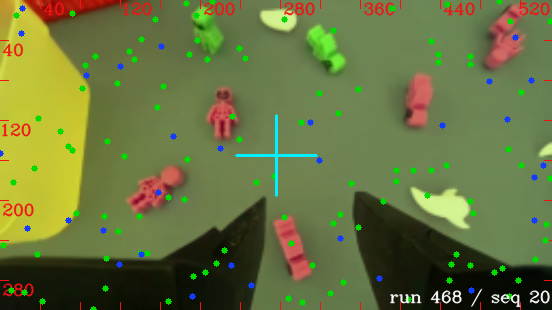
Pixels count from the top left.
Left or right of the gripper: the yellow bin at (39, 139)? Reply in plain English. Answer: The lateral correction needed for the yellow bin at (39, 139) is to the left.
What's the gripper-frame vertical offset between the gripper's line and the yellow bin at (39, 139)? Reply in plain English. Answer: According to the wrist camera, the yellow bin at (39, 139) sits relative to the claw's center line at 17 millimetres up.
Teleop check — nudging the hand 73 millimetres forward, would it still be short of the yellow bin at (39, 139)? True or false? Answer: False.
